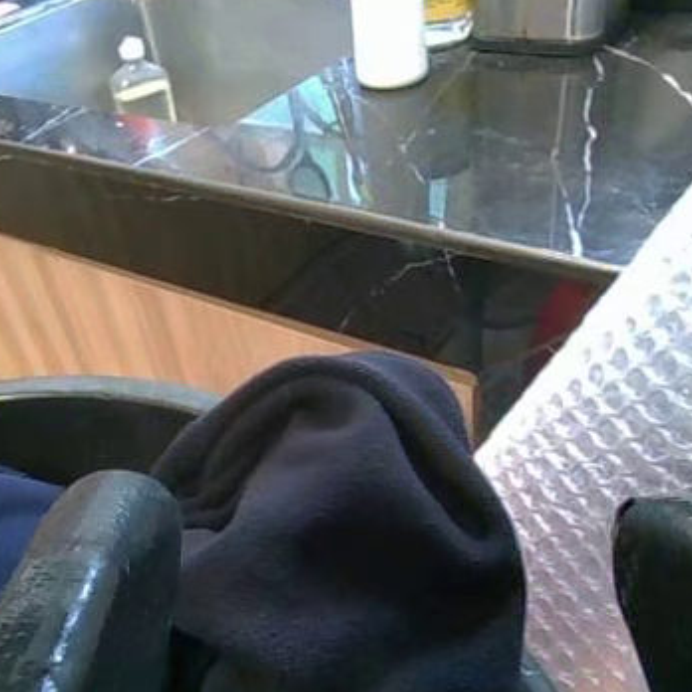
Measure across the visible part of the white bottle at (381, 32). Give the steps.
Physical size ~ 5.5 cm
Opposite edges: (353, 35), (424, 29)
Size in pixels = sqrt((424 - 353)**2 + (35 - 29)**2) = 71 px
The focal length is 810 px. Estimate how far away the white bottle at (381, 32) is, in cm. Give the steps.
Distance from the camera = focal length * physical size / size in pixels = 810 * 5.5 / 71 = 62.7 cm
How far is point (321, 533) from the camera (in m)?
0.145
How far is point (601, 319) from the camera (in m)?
0.238
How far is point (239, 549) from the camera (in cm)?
14.9
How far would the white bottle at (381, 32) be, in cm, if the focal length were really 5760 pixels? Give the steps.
Distance from the camera = focal length * physical size / size in pixels = 5760 * 5.5 / 71 = 446.2 cm
